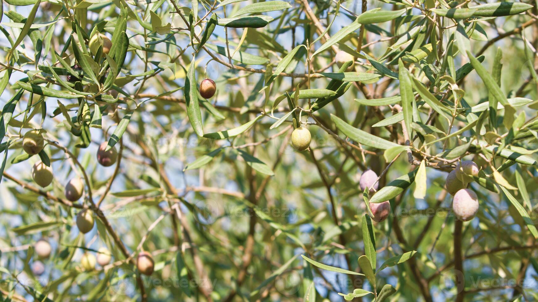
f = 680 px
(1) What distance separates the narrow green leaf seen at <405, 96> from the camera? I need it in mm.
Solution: 410 millimetres.
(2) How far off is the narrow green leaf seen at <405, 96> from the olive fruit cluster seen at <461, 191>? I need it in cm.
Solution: 7.6 centimetres.
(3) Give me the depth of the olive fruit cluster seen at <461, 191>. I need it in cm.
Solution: 43.5 centimetres.
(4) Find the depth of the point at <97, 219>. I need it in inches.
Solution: 24.4 inches.
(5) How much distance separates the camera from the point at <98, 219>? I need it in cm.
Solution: 62.0 centimetres.
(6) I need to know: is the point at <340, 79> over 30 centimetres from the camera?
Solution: Yes.
